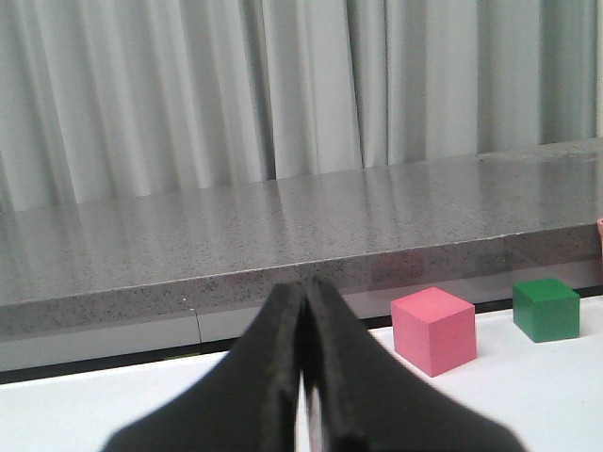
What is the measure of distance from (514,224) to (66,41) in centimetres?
107.2

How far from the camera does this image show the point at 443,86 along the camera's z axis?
46.78 inches

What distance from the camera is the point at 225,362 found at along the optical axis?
0.08 m

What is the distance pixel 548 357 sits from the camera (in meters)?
0.47

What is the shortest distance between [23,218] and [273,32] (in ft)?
2.42

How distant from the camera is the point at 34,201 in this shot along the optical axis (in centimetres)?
117.9

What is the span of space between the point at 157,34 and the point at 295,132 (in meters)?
0.41

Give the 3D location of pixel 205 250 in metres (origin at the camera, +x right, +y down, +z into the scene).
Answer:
(-0.136, 0.063, 0.650)

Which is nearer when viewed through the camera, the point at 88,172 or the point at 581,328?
the point at 581,328

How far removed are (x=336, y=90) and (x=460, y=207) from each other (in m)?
0.55

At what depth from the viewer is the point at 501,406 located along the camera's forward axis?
16.26 inches

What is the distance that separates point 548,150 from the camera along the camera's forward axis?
109.3 cm

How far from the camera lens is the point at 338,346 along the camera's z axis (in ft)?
0.28

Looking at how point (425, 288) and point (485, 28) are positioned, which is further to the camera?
point (485, 28)

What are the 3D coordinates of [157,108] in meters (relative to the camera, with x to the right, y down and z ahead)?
(-0.365, -0.243, 1.171)

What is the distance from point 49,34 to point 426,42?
2.976ft

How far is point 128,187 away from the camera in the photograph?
1.20m

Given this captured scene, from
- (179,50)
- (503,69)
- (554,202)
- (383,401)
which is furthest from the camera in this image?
(503,69)

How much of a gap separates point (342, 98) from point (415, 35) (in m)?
0.24

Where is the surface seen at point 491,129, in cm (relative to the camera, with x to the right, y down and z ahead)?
(50.5, -20.2, 124.1)

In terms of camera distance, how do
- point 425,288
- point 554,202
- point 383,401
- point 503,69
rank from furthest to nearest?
point 503,69
point 554,202
point 425,288
point 383,401

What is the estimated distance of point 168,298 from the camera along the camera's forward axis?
1.801 feet
